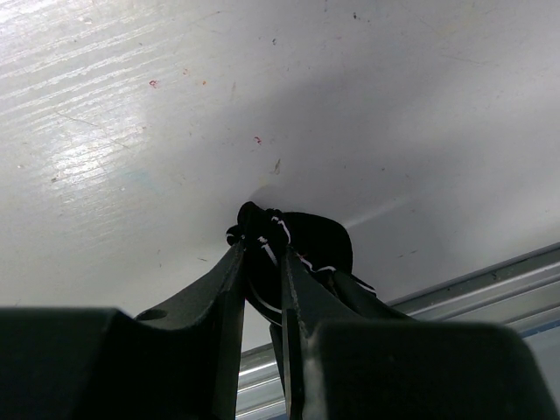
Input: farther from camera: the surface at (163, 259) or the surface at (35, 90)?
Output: The surface at (163, 259)
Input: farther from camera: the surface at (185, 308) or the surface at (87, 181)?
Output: The surface at (87, 181)
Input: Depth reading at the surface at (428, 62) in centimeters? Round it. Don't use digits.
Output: Thirteen centimetres
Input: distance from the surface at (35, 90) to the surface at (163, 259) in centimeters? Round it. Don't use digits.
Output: Eight centimetres
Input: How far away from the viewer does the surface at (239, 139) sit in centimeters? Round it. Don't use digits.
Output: Fourteen centimetres
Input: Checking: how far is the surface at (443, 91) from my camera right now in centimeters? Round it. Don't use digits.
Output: Fourteen centimetres
